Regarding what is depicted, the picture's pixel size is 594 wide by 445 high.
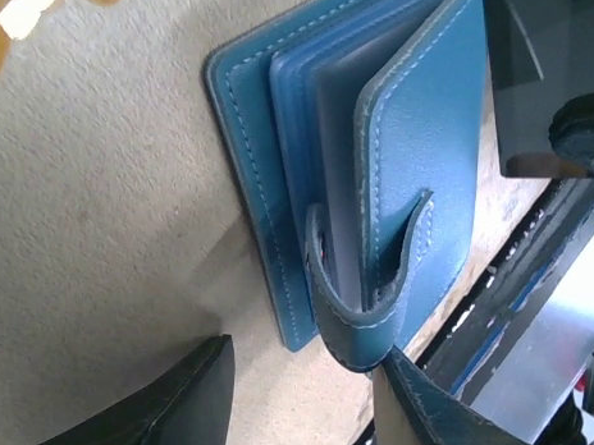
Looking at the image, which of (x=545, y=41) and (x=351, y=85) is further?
(x=545, y=41)

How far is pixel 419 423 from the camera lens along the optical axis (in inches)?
3.26

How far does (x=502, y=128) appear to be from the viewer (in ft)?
0.538

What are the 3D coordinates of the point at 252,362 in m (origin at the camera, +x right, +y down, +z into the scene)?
(-0.013, 0.043, 0.169)

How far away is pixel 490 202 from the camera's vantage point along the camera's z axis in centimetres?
24.0

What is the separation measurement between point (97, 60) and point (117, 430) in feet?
0.195

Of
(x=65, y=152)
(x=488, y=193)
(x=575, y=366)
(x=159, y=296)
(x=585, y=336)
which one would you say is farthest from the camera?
(x=575, y=366)

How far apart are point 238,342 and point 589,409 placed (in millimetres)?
1050

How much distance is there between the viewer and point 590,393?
35.00 inches

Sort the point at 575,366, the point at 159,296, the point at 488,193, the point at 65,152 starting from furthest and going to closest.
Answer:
the point at 575,366 → the point at 488,193 → the point at 159,296 → the point at 65,152

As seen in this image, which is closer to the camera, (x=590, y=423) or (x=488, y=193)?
(x=488, y=193)

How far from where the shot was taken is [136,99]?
0.102m

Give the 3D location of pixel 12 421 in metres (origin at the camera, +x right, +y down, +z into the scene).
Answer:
(-0.059, 0.042, 0.115)

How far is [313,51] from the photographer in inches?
4.36

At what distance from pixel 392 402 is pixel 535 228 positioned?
0.226 metres

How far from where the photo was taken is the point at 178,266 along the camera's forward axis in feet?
0.420

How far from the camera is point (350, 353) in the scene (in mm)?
120

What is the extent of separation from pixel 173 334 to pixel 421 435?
3.03 inches

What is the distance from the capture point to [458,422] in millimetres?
84

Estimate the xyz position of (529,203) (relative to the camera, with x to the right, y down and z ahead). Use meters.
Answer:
(0.120, -0.010, 0.278)

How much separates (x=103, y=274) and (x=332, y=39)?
0.219 feet

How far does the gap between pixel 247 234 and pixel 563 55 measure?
0.092 metres
